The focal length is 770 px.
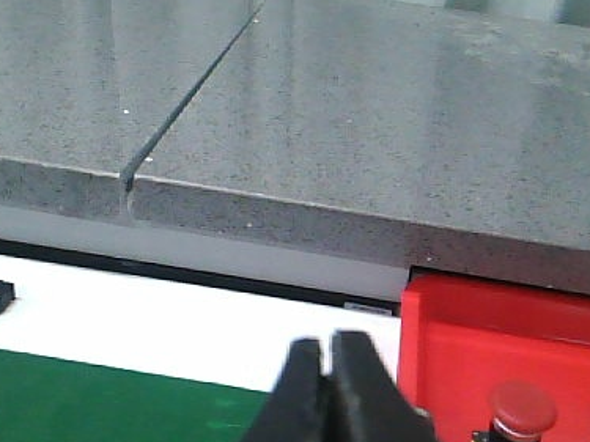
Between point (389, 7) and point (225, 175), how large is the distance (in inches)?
23.58

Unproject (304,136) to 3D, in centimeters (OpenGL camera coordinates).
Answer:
(0.8, 7.5, -68.1)

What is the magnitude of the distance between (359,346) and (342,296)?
20.55 inches

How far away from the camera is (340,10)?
1.059 metres

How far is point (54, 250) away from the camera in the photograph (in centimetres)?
64.8

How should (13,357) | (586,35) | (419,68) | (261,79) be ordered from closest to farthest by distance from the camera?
(13,357)
(261,79)
(419,68)
(586,35)

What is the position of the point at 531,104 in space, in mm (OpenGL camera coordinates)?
(251, 124, -812)

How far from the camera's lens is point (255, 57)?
852mm

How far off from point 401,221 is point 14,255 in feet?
1.054

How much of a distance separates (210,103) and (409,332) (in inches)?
11.81

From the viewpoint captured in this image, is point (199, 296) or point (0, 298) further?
point (199, 296)

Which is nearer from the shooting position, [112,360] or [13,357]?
[13,357]

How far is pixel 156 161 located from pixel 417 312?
0.233 metres

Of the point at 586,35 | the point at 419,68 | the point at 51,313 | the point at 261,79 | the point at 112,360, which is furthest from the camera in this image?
the point at 586,35

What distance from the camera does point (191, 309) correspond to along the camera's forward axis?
61.1 centimetres

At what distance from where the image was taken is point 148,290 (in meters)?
0.626

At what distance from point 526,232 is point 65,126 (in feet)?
1.244

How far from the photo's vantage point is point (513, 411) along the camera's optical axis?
42.9cm

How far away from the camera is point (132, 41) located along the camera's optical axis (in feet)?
2.787

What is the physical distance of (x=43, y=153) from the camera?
602mm

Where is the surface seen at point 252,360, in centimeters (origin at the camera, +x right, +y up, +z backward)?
(-3.0, -10.1, -56.6)

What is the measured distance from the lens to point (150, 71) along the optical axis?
0.781 m
